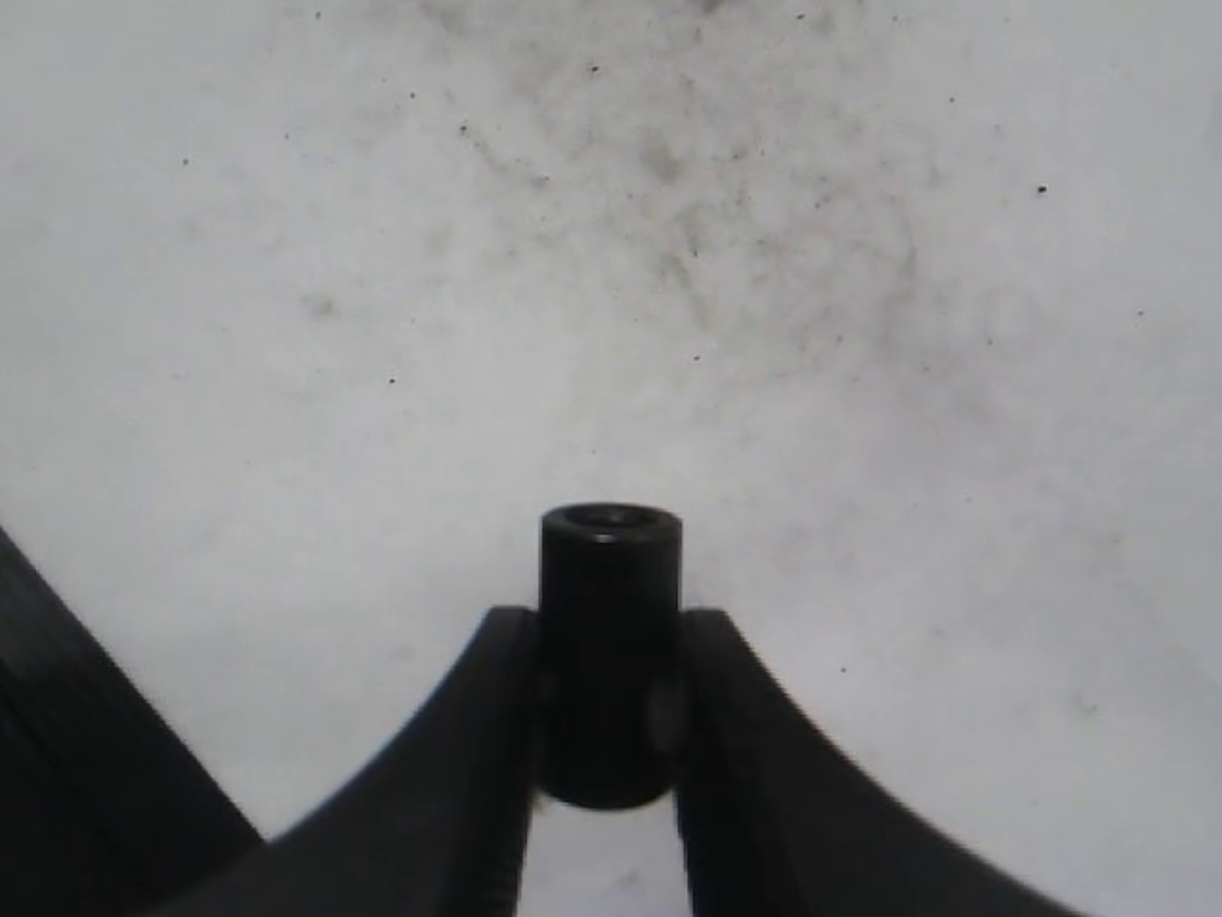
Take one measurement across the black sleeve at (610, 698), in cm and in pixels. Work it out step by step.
True size ≈ 3.6 cm
Endpoints: (608, 503), (612, 808)
Apparent size = √((612 - 608)² + (808 - 503)²) = 305 px
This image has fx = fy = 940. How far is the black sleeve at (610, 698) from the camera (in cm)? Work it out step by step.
Distance = focal length · true size / apparent size = 940 · 3.6 / 305 = 11.1 cm
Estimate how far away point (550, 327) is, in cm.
33.6
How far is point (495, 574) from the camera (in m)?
0.325
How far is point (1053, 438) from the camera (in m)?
0.366
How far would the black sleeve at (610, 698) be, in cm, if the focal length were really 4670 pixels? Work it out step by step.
Distance = focal length · true size / apparent size = 4670 · 3.6 / 305 = 55.1 cm
